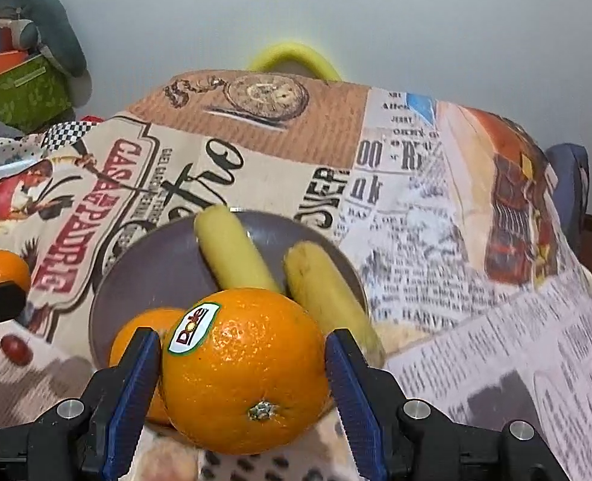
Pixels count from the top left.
### Is the surface at (138, 115) farther from the camera than the surface at (169, 289), or is it the other way around?
[A] the surface at (169, 289)
[B] the surface at (138, 115)
B

### hey which is further back, the surface at (199, 243) or the surface at (49, 185)
[A] the surface at (49, 185)
[B] the surface at (199, 243)
A

### The surface at (328, 480) nearer to the lens than the surface at (324, 113)?
[A] No
[B] Yes
B

### How far away from the viewer does the surface at (41, 216) sit?
[A] 21.5 centimeters
[B] 31.2 centimeters
B

### Tell me the distance between the surface at (138, 115) and the surface at (49, 185).
[A] 17.8 centimeters
[B] 28.9 centimeters
A

